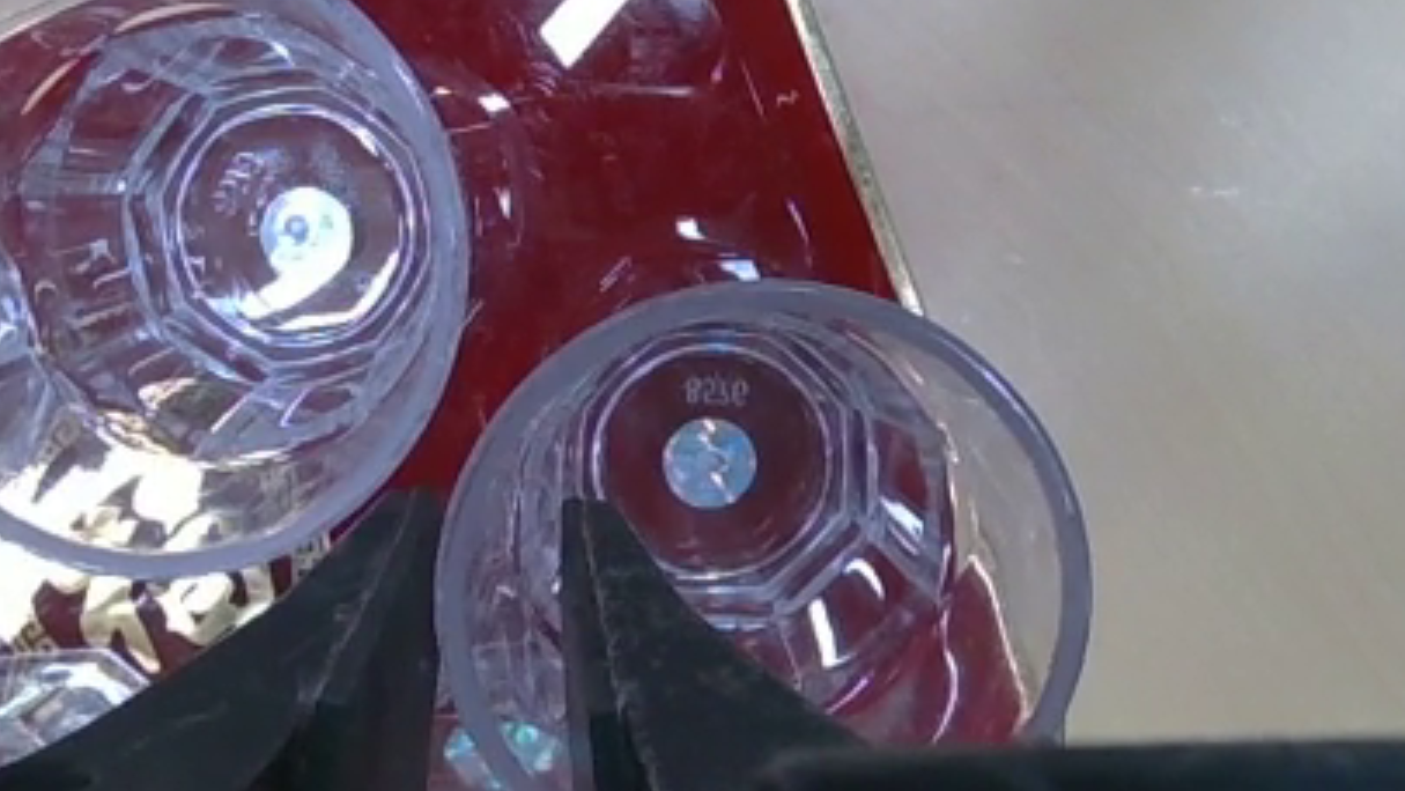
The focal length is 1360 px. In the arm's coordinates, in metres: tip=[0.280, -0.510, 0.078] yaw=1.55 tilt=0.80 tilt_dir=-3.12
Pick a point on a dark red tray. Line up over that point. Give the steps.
Dark red tray: at (768, 95)
Where the gripper would land: (527, 446)
Gap right in the image ~ 0.035 m
Gap up in the image ~ 0.051 m
Image right, in the arm's axes = (cos(yaw), sin(yaw)) = (cos(1.55), sin(1.55)) = (0.021, 1.000)
Image up, in the arm's axes = (-sin(yaw), cos(yaw)) = (-1.000, 0.021)
Move = gap right * image right + gap up * image up = 0.035 * (0.021, 1.000) + 0.051 * (-1.000, 0.021) = (-0.050, 0.036) m
Goal = tip + move = (0.280, -0.510) + (-0.050, 0.036) = (0.230, -0.474) m
Distance to move = sqrt((-0.050)**2 + 0.036**2) = 0.062 m
Lined up already (within 0.02 m)? 0.062 >= 0.02, so no
